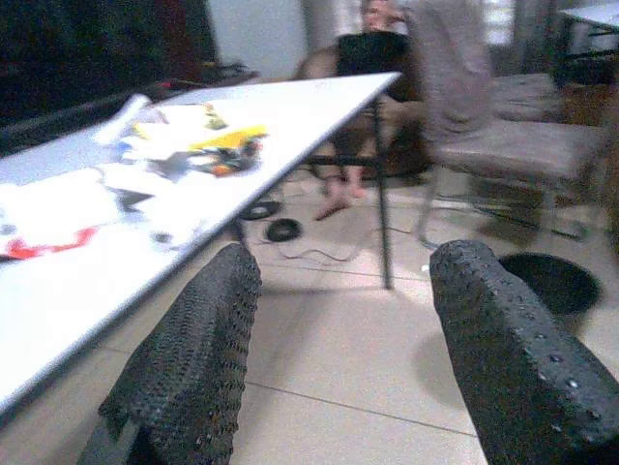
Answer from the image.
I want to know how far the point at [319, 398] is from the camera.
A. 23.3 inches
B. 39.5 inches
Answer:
B. 39.5 inches
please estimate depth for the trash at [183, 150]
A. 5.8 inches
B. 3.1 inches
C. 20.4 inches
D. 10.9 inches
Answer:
C. 20.4 inches
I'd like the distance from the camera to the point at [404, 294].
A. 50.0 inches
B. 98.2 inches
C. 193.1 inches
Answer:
A. 50.0 inches
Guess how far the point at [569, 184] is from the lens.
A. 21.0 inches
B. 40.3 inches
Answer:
B. 40.3 inches
